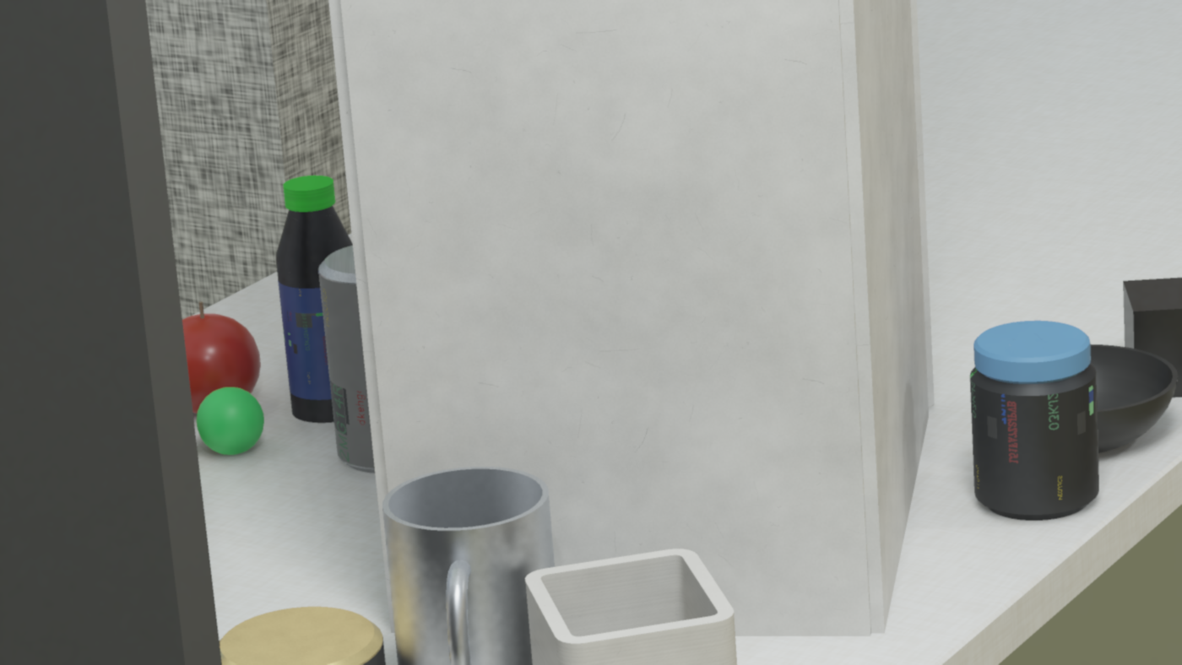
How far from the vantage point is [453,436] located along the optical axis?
1901 millimetres

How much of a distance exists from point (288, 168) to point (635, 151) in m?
1.878

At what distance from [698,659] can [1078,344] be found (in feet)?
1.218

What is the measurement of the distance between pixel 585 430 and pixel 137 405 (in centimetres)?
61.3

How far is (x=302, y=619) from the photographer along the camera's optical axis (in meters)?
1.886

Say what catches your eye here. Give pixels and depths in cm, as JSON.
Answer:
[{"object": "jar", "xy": [1034, 420], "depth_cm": 200.1}]

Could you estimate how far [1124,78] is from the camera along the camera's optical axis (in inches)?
110.78

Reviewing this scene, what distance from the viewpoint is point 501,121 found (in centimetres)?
183.8

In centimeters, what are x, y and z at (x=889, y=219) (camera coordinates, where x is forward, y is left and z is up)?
(196.0, -15.6, 5.9)

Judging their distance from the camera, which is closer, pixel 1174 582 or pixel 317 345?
pixel 317 345

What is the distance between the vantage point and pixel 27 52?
1.269 meters

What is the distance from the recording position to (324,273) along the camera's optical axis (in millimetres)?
2136

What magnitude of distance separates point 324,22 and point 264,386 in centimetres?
143.2

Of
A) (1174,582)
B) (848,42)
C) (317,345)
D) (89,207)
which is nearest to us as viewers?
(89,207)

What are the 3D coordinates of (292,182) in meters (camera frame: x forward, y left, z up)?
(2.223, 0.177, 0.089)

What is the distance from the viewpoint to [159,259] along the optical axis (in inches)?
50.50

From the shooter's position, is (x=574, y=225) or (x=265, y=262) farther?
(x=265, y=262)

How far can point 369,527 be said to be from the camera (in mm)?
2087
